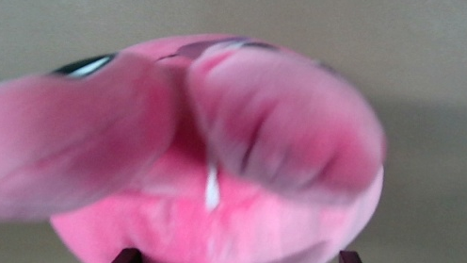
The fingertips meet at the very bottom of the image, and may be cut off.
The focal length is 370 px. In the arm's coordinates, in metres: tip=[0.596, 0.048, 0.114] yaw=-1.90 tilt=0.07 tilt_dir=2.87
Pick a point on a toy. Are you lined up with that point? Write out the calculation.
Toy: pixel (218, 154)
Going straight down, the gripper lands at: (243, 262)
Gap right in the image: about -0.004 m
Gap up in the image: about 0.063 m
Image right, in the arm's axes = (cos(yaw), sin(yaw)) = (cos(-1.90), sin(-1.90)) = (-0.323, -0.946)
Image up, in the arm's axes = (-sin(yaw), cos(yaw)) = (0.946, -0.323)
Move = gap right * image right + gap up * image up = -0.004 * (-0.323, -0.946) + 0.063 * (0.946, -0.323) = (0.061, -0.017) m
New position = tip + move = (0.596, 0.048) + (0.061, -0.017) = (0.657, 0.031) m
Distance to move = sqrt(0.061^2 + (-0.017)^2) = 0.063 m
Lined up (within 0.02 m)? 0.063 >= 0.02, so no
